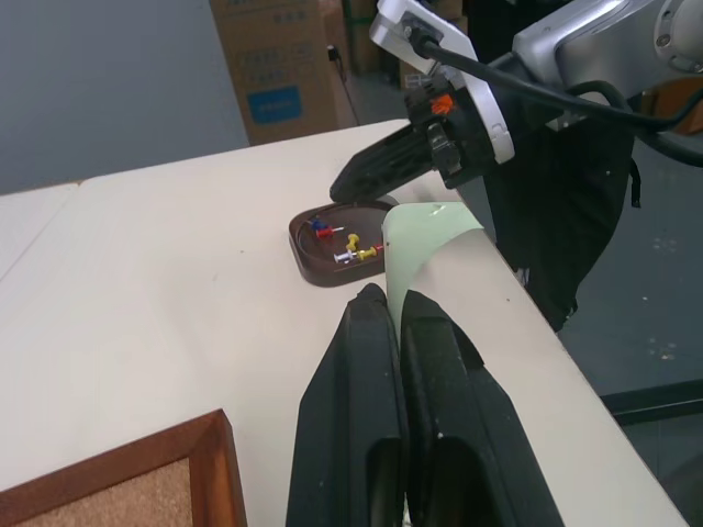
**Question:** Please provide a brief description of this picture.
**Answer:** A black gripper holds a pale green piece of paper above a white table, with a small tray of colourful pushpins, a framed cork board and a second robotic arm also in view.

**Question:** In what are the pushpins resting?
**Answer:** In a small dark brown tray.

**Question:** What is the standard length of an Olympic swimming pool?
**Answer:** 50 metres.

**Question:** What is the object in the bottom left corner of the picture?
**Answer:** It is a cork board with a brown frame.

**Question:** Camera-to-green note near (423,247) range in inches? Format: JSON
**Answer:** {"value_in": 3.5}

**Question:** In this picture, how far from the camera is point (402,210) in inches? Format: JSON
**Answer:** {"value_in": 3.8}

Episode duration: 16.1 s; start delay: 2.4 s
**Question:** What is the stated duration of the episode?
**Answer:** The stated episode duration is 16.1 s.

